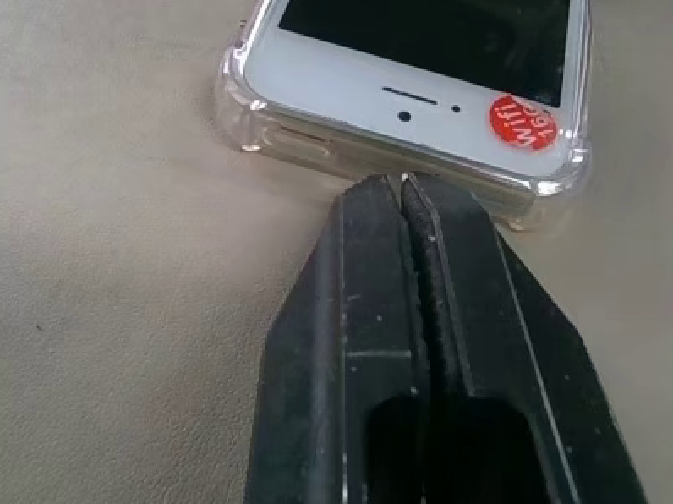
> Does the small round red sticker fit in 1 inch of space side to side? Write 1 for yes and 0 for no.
1
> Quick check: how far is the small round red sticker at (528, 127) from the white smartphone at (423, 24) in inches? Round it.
Approx. 1 inch
